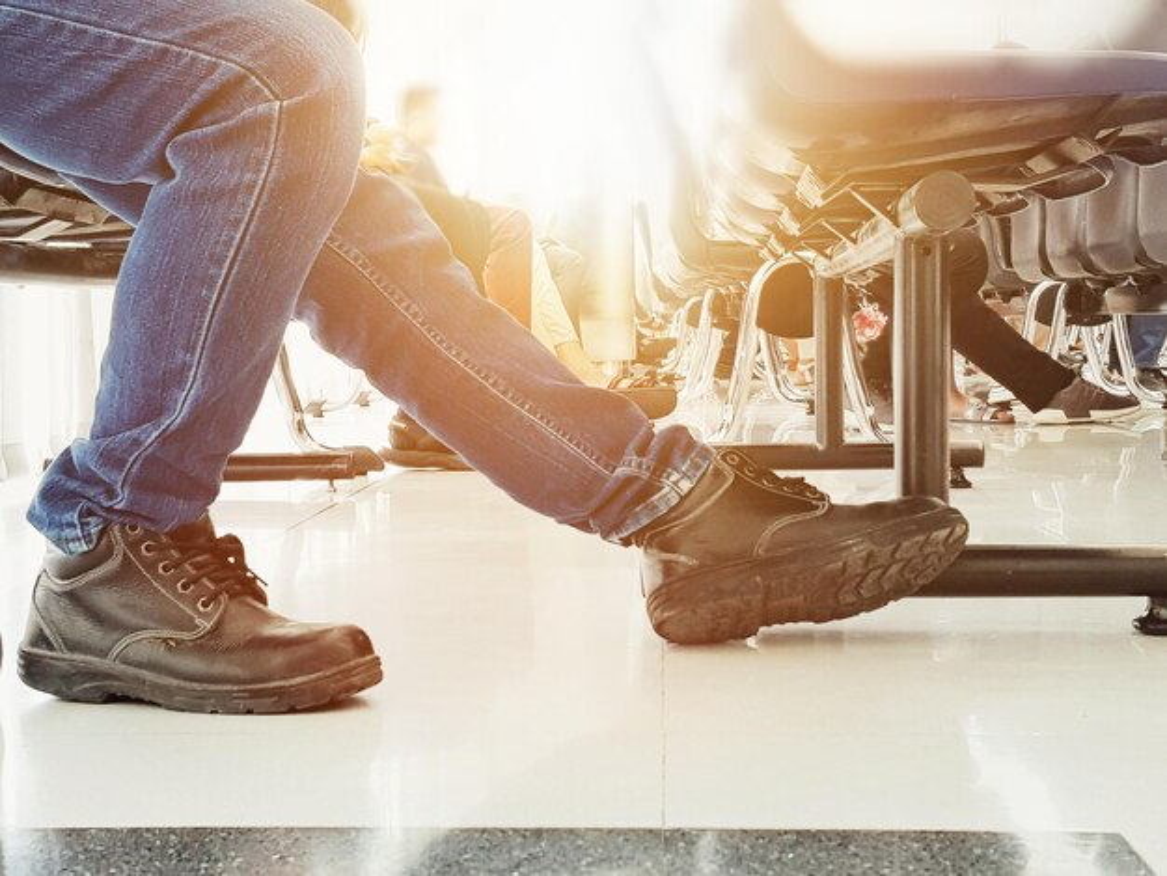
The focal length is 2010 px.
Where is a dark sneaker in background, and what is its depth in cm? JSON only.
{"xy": [1085, 405], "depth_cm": 486.8}
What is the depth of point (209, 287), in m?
1.522
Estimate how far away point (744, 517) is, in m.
1.739
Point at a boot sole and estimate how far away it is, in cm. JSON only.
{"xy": [189, 694], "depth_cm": 157.5}
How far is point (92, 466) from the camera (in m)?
1.577
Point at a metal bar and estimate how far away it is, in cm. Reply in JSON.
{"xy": [847, 455], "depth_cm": 315.9}
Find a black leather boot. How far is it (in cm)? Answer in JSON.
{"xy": [181, 630], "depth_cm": 159.5}
